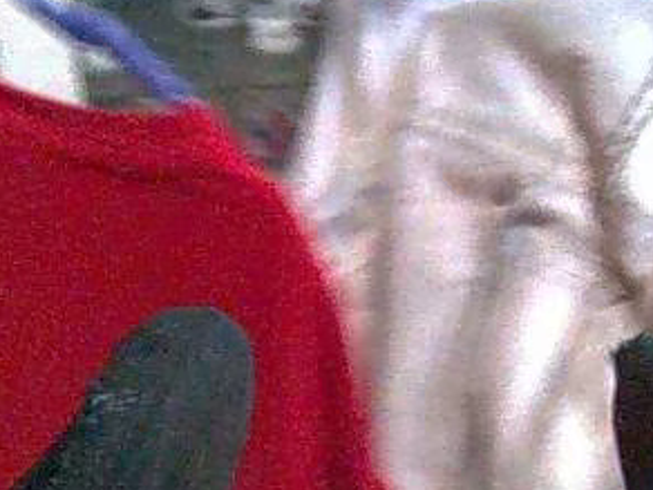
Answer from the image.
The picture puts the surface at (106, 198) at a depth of 25 cm.
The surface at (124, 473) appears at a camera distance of 7 cm.
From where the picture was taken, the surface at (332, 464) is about 25 cm away.
